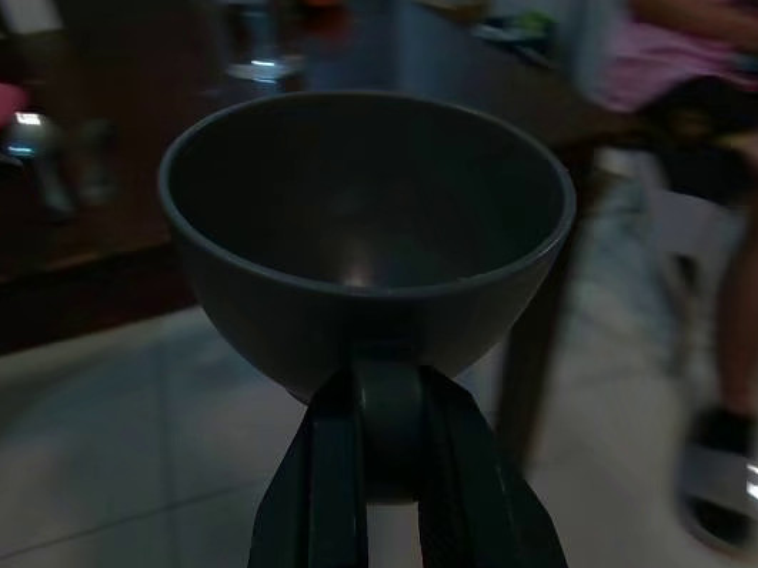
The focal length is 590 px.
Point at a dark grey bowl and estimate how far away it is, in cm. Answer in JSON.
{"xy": [350, 223], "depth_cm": 17.7}
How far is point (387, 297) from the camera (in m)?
0.09
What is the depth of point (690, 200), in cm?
92.5
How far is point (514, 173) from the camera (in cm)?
13.8
